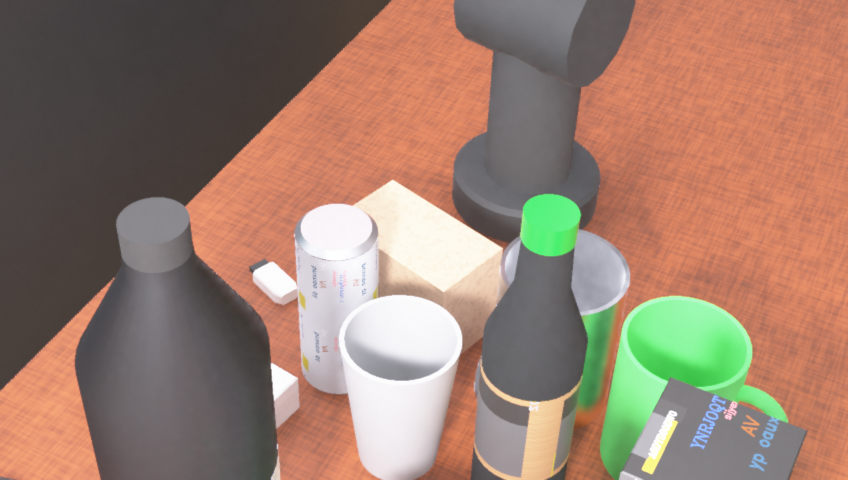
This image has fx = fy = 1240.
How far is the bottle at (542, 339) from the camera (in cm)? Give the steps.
True span ≈ 5.9 cm
Endpoints: (483, 334), (587, 344)
Span in pixels = √((587 − 483)² + (344 − 334)²) = 104 px
Distance = focal length × true span ÷ span in pixels = 1240 × 5.9 ÷ 104 = 70.3 cm
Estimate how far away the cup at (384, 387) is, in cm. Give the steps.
True span ≈ 6.3 cm
Endpoints: (347, 387), (451, 387)
Span in pixels = 451 − 347 = 104 px
Distance = focal length × true span ÷ span in pixels = 1240 × 6.3 ÷ 104 = 75.1 cm
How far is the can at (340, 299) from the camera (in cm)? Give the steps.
True span ≈ 4.9 cm
Endpoints: (298, 299), (373, 299)
Span in pixels = 373 − 298 = 75 px
Distance = focal length × true span ÷ span in pixels = 1240 × 4.9 ÷ 75 = 81.0 cm
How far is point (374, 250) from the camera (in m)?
0.781
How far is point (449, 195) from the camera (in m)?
1.017
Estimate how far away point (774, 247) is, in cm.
98.1
